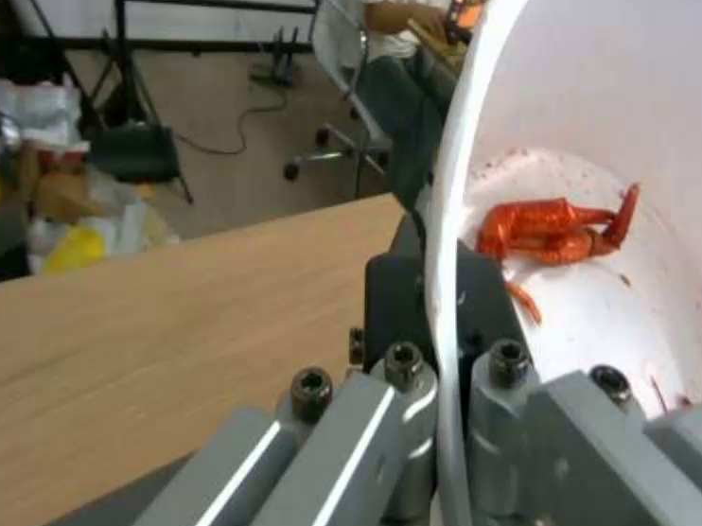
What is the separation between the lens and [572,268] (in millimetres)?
206

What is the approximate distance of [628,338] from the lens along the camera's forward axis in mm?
202

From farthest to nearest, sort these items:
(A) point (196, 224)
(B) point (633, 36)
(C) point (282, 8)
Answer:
(C) point (282, 8), (A) point (196, 224), (B) point (633, 36)

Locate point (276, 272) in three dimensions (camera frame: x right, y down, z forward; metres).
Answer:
(-0.111, 0.010, 0.706)

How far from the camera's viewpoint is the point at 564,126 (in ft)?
0.67

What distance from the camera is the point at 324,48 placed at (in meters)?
2.09

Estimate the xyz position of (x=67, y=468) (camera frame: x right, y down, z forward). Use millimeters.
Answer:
(-276, 151, 467)

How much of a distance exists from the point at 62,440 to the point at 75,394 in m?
0.04

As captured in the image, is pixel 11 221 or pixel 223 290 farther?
pixel 11 221

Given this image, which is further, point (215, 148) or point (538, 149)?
point (215, 148)

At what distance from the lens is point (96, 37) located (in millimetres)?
2582

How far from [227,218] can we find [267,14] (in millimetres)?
1409

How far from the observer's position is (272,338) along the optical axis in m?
0.63

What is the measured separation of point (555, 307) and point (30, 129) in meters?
1.82

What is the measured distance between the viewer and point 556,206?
197 millimetres

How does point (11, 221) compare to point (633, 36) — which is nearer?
point (633, 36)

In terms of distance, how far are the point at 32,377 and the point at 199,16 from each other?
103.20 inches

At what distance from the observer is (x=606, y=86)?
0.20 meters

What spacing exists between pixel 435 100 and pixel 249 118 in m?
1.40

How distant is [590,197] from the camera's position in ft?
0.69

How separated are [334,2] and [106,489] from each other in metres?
1.82

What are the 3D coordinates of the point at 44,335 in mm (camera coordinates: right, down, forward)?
(-350, 62, 548)

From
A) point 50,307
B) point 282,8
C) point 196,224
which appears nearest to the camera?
point 50,307
